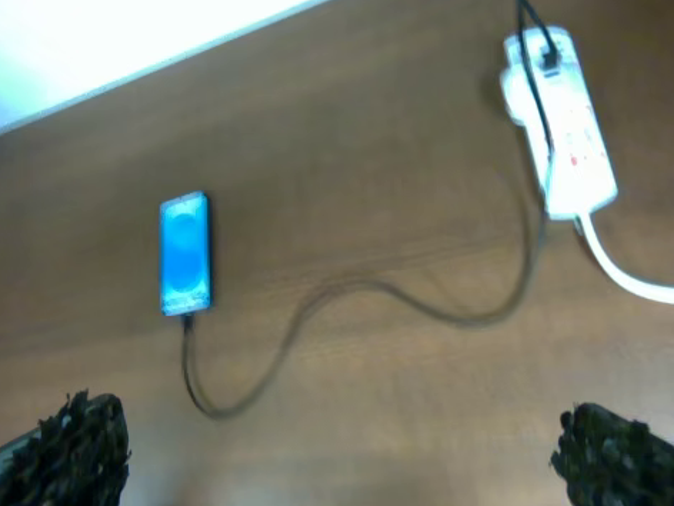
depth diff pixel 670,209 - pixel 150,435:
-0.140 m
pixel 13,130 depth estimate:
0.852 m
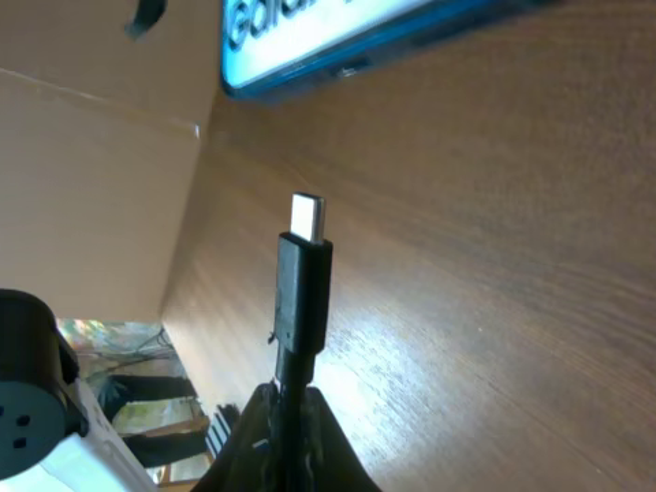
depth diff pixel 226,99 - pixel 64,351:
0.475 m
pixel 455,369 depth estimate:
0.338 m
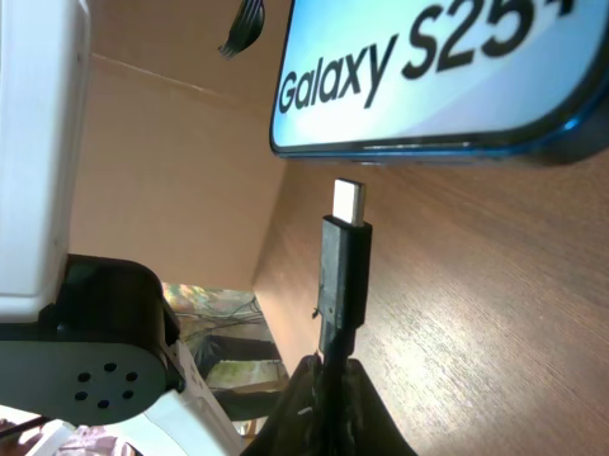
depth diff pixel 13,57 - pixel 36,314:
-0.045 m
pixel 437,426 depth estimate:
0.379 m
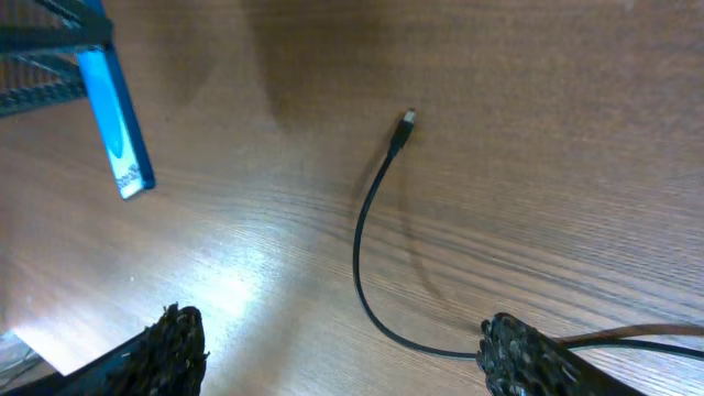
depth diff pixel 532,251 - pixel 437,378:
-0.043 m
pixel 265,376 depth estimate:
0.350 m
